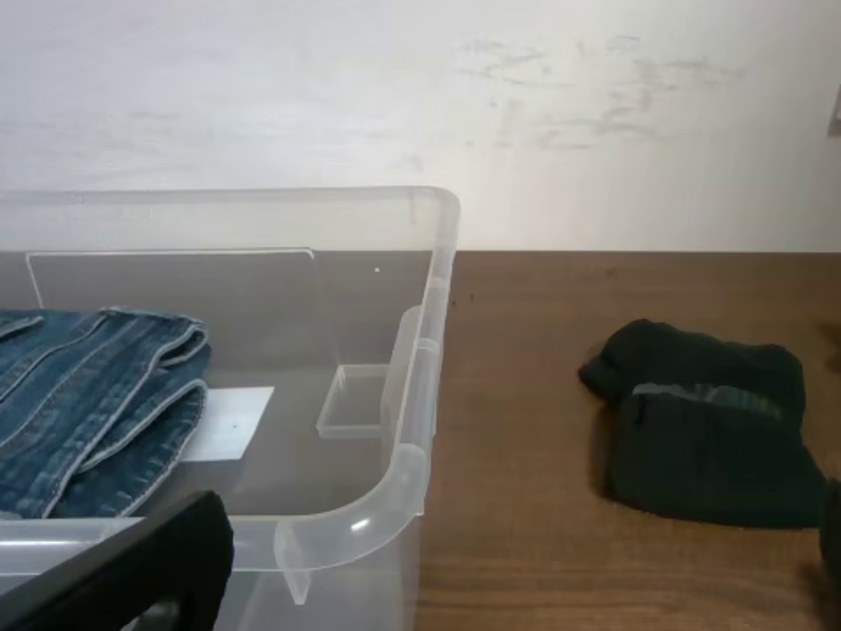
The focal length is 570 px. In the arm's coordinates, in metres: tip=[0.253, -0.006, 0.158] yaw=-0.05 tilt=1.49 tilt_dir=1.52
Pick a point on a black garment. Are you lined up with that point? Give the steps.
Black garment: at (708, 463)
Where the gripper would land if lowered vertically: below the image
Gap right in the image ≈ 0.112 m
Gap up in the image ≈ 0.165 m
Image right, in the arm's axes = (cos(yaw), sin(yaw)) = (cos(-0.05), sin(-0.05)) = (0.999, -0.050)
Image up, in the arm's axes = (-sin(yaw), cos(yaw)) = (0.050, 0.999)
Move = gap right × image right + gap up × image up = 0.112 × (0.999, -0.050) + 0.165 × (0.050, 0.999) = (0.120, 0.159) m
Target = tip + move = (0.253, -0.006) + (0.120, 0.159) = (0.373, 0.153) m
Distance to move = √(0.120² + 0.159²) = 0.199 m
Lined up (within 0.02 m)? 0.199 ≥ 0.02, so no
